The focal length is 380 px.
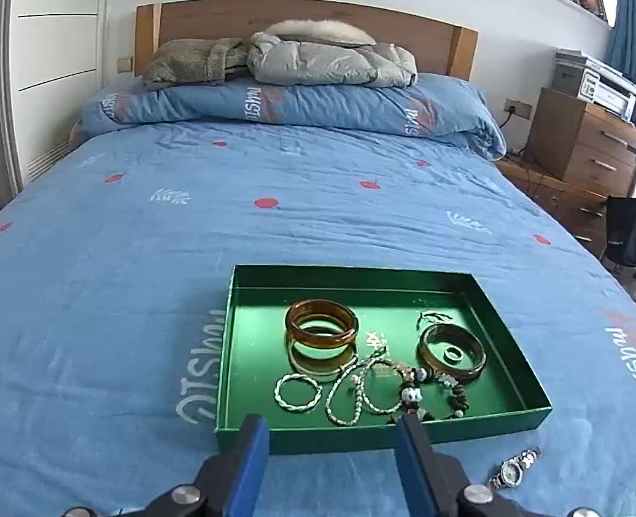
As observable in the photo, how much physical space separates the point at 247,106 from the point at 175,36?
725 millimetres

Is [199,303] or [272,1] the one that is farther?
[272,1]

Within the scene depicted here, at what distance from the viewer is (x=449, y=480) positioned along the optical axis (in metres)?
0.075

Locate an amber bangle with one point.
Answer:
(321, 345)

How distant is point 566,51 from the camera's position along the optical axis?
1.412 meters

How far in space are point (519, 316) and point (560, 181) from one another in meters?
1.438

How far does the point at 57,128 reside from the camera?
49.26 inches

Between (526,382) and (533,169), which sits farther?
(533,169)

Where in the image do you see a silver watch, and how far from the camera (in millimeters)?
(511, 470), 253 millimeters

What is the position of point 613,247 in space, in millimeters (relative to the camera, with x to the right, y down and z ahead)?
(1401, -123, 1402)

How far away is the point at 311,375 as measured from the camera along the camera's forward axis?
13.14 inches

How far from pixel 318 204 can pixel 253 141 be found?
0.452m

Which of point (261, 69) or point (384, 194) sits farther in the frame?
point (261, 69)

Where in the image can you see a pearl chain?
(344, 396)

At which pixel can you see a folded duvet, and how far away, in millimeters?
(288, 106), 1189 millimeters

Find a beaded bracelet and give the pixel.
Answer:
(414, 395)

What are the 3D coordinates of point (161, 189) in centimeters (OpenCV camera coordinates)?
(-30.0, -14.2, 68.2)

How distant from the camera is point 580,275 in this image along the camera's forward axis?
1.942 ft

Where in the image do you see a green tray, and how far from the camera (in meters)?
(381, 439), 0.263 meters

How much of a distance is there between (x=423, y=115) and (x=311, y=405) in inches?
47.27

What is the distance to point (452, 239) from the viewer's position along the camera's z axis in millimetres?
627

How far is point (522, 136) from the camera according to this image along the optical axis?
1788mm

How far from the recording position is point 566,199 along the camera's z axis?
1.538m
